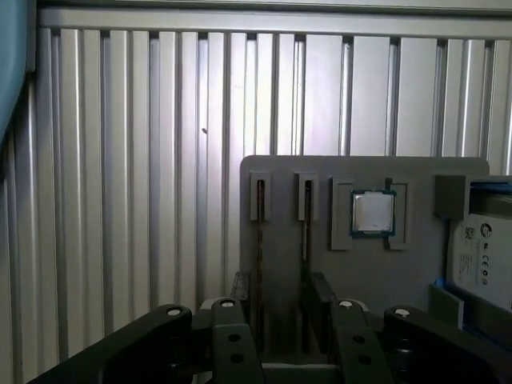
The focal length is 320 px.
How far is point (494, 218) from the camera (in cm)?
21.1
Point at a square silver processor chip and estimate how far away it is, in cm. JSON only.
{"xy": [374, 206], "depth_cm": 24.8}
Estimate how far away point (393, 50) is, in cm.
26.0
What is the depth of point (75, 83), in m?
0.256
